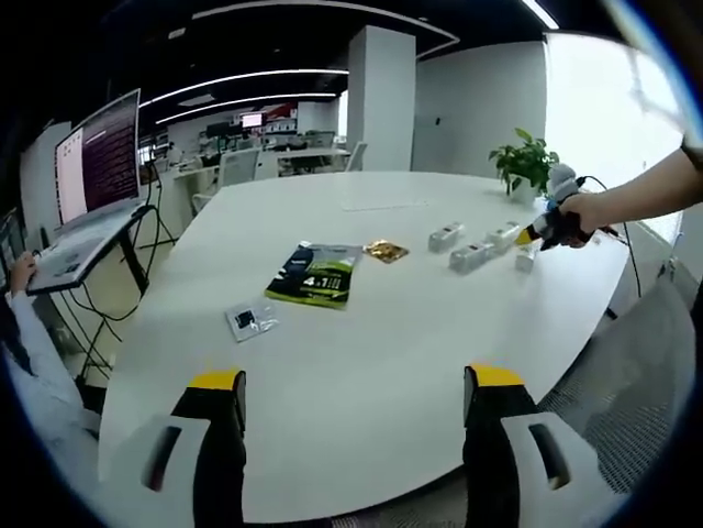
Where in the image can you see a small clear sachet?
(247, 321)

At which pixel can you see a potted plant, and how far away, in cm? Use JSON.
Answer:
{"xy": [525, 165], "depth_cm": 73.7}

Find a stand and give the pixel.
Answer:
(134, 260)

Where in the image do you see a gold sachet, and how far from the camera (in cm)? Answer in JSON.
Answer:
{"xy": [385, 251], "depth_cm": 41.7}

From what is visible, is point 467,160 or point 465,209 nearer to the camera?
point 465,209

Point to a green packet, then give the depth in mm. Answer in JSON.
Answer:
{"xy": [315, 275], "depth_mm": 349}

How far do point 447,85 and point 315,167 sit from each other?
8.110 feet

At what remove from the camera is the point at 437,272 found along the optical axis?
14.45 inches

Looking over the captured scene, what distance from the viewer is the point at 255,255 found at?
1.320 feet

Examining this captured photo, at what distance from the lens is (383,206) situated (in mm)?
647

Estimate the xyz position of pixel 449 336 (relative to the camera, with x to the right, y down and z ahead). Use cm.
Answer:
(11.2, 8.5, 25.2)

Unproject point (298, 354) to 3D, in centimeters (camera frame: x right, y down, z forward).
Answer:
(-6.1, 9.6, 22.9)

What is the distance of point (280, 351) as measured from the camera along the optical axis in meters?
0.23

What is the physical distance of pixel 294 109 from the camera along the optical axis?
4788mm

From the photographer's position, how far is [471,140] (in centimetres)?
253.9

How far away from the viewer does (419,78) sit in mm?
3039

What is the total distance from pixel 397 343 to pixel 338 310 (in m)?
0.09

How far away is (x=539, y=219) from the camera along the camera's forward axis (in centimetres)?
33.8

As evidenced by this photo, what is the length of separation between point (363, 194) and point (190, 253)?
55.9 cm

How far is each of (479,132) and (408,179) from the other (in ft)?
7.70

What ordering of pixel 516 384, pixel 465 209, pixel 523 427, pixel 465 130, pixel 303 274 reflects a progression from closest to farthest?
pixel 516 384 → pixel 523 427 → pixel 303 274 → pixel 465 209 → pixel 465 130

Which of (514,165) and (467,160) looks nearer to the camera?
(514,165)
